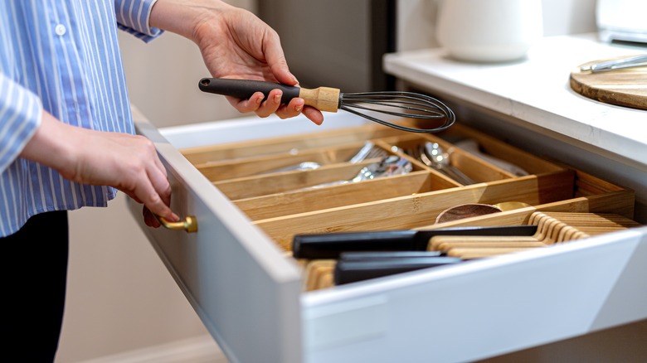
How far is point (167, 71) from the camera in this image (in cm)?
151

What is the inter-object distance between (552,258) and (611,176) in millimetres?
329

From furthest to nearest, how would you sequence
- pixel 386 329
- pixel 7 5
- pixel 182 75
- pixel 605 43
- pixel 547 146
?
pixel 182 75 > pixel 605 43 > pixel 547 146 > pixel 7 5 > pixel 386 329

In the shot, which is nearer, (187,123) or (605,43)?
(605,43)

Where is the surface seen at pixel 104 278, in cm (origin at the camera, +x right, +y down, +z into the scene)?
(-50, 22, 156)

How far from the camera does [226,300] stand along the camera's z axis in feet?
2.12

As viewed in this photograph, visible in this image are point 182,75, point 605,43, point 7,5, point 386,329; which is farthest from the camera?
point 182,75

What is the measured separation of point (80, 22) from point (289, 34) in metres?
0.69

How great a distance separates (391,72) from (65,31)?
634 millimetres

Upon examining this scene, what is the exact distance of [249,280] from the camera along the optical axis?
56cm

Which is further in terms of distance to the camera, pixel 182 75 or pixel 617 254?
pixel 182 75

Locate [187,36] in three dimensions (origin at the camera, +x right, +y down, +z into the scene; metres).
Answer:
(-0.19, -0.20, 0.97)

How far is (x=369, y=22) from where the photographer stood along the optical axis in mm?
1233

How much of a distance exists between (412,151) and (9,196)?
0.60 m

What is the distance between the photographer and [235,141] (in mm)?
1090

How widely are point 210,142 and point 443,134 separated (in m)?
0.38

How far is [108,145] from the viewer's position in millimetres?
644

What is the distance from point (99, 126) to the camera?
2.52ft

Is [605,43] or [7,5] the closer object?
[7,5]

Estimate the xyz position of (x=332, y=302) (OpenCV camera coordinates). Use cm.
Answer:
(1, 9, 52)

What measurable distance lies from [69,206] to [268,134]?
16.4 inches

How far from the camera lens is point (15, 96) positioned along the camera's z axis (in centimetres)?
57

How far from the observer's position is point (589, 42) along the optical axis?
1.23m
